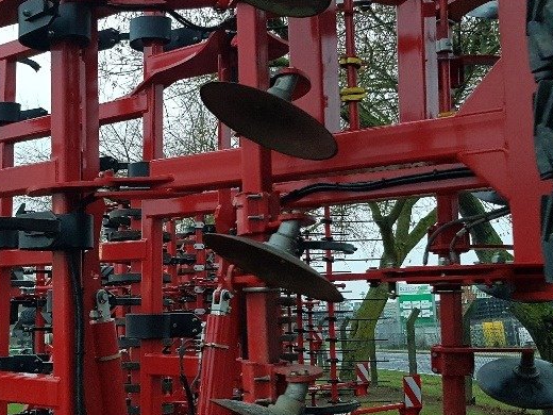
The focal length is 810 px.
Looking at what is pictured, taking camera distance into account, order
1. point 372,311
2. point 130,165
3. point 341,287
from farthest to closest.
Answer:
point 372,311 → point 341,287 → point 130,165

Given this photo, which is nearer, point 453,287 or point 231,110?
point 231,110

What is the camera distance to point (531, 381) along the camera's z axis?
5.03m

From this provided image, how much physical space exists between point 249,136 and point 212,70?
224cm

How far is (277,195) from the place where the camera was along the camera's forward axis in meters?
2.62

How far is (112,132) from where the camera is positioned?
50.4 feet

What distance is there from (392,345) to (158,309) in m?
25.0

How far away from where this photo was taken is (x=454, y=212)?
17.4 ft

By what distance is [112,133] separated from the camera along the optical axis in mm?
15431

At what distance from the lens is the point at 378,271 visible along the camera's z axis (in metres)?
3.73

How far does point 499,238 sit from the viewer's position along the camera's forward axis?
10460 millimetres

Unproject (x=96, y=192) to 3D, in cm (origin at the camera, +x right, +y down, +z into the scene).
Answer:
(-73, -6, 325)

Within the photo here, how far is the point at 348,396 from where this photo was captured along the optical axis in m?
9.44

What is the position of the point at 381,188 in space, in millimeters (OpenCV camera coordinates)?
(479, -86, 3800)

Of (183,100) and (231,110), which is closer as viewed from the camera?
(231,110)

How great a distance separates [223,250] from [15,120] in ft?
13.9

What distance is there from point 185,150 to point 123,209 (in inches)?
312

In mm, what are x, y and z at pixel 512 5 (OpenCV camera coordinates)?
(746, -642, 2657)

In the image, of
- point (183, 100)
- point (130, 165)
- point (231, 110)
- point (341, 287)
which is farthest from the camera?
point (183, 100)

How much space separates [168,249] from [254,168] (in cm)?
687

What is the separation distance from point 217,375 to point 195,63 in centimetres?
165

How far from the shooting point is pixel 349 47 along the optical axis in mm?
3844

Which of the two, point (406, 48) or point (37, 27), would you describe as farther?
point (406, 48)
